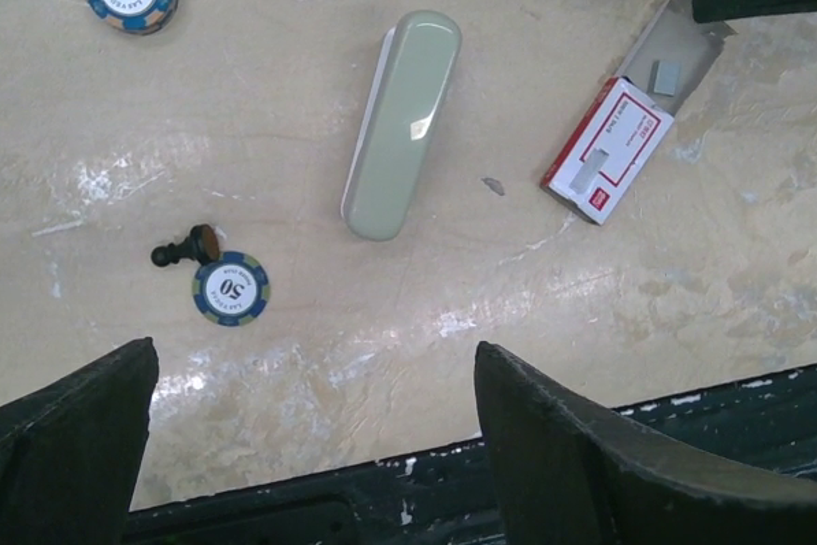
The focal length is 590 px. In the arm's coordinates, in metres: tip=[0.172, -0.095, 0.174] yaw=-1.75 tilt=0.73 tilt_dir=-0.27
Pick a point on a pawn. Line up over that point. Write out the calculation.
Pawn: pixel (199, 248)
Spot straight below the gripper: (302, 267)
Error right in the image ~ -0.050 m
Error up in the image ~ 0.012 m
Image right, in the arm's axes = (cos(yaw), sin(yaw)) = (cos(-1.75), sin(-1.75)) = (-0.178, -0.984)
Image up, in the arm's axes = (-sin(yaw), cos(yaw)) = (0.984, -0.178)
Move = error right * image right + error up * image up = -0.050 * (-0.178, -0.984) + 0.012 * (0.984, -0.178) = (0.021, 0.047) m
Goal = tip + move = (0.172, -0.095) + (0.021, 0.047) = (0.193, -0.048) m
Distance to move = sqrt(0.021**2 + 0.047**2) = 0.051 m
Lined up to begin with (within 0.02 m)? 0.051 >= 0.02, so no
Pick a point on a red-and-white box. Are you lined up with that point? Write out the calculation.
Red-and-white box: pixel (621, 129)
Spot straight below the gripper: (302, 267)
Error right in the image ~ 0.166 m
Error up in the image ~ 0.075 m
Image right, in the arm's axes = (cos(yaw), sin(yaw)) = (cos(-1.75), sin(-1.75)) = (-0.178, -0.984)
Image up, in the arm's axes = (-sin(yaw), cos(yaw)) = (0.984, -0.178)
Move = error right * image right + error up * image up = 0.166 * (-0.178, -0.984) + 0.075 * (0.984, -0.178) = (0.044, -0.177) m
Goal = tip + move = (0.172, -0.095) + (0.044, -0.177) = (0.216, -0.272) m
Distance to move = sqrt(0.044**2 + (-0.177)**2) = 0.182 m
Lined up (within 0.02 m)? 0.182 >= 0.02, so no
